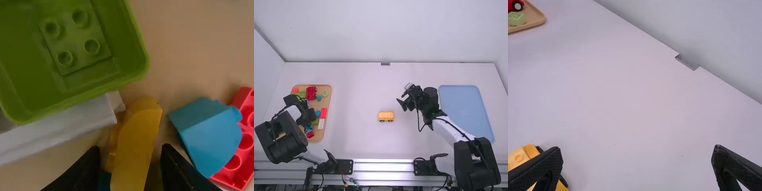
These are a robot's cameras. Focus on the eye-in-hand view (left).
the teal block seen at column 208, row 133 real width: 33 millimeters.
